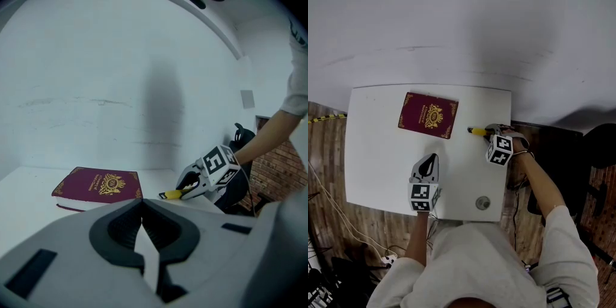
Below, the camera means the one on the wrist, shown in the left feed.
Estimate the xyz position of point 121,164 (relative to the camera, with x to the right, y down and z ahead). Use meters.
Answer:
(-0.150, 0.049, 0.397)

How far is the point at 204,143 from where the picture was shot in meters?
0.612

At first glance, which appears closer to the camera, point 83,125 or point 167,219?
point 167,219

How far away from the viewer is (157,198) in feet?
0.913

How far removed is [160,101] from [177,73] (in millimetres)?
198

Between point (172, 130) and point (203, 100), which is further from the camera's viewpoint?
point (203, 100)

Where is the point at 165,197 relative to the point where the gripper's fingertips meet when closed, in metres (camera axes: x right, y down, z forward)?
(0.047, 0.086, 0.165)

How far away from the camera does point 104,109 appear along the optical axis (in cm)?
29.9

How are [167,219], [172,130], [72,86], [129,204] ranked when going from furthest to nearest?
[172,130]
[72,86]
[129,204]
[167,219]

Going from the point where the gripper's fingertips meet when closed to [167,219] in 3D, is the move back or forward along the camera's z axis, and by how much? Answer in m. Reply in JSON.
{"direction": "back", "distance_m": 0.044}

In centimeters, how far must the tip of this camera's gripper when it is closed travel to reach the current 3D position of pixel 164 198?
19.7

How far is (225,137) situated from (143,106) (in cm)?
80.2

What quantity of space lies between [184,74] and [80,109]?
1.766 feet

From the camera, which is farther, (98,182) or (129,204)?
(98,182)

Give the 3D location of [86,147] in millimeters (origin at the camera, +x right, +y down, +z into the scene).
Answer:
(-271, -28, 310)

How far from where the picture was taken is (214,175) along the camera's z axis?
7.92 inches

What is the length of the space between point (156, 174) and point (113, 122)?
305 mm

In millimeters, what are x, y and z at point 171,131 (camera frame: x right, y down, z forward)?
(92, -116, 462)

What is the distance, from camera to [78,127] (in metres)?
0.274

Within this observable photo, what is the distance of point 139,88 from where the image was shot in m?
0.331

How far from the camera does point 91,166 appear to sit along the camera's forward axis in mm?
340

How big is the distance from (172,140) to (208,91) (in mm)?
438

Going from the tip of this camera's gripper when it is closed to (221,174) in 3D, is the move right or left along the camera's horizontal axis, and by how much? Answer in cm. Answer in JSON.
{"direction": "right", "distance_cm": 16.2}

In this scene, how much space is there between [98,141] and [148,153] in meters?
0.236

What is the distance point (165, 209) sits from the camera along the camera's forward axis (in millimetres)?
81

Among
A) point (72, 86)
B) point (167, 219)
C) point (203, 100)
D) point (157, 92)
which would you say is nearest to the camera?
point (167, 219)

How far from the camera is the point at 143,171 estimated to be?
17.36 inches
